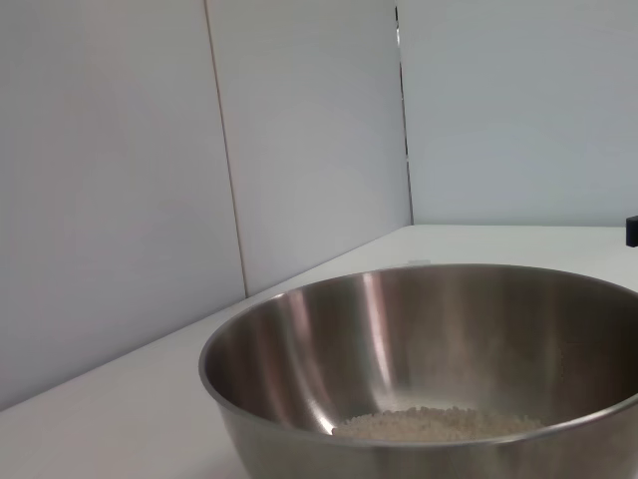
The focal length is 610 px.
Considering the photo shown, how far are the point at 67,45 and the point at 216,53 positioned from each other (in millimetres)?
170

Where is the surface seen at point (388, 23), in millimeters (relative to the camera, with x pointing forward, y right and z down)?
(902, 112, -323)

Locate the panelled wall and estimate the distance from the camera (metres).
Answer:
(299, 130), 0.755 metres

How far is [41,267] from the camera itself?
0.508 m

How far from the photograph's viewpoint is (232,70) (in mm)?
665

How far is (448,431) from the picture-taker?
0.360m

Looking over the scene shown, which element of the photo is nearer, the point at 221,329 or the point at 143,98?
the point at 221,329

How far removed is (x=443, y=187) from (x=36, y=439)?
68.1 centimetres

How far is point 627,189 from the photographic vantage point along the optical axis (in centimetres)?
77.9

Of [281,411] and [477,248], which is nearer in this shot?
[281,411]

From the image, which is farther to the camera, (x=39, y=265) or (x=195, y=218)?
(x=195, y=218)

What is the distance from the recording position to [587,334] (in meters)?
0.326

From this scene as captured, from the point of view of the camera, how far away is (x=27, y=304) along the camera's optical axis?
501 mm

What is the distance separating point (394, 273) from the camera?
15.64 inches

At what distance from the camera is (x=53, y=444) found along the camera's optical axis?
420 mm

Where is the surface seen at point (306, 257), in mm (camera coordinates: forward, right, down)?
(776, -7, 21)

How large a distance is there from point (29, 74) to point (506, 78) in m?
0.610

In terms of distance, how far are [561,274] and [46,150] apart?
0.406 metres
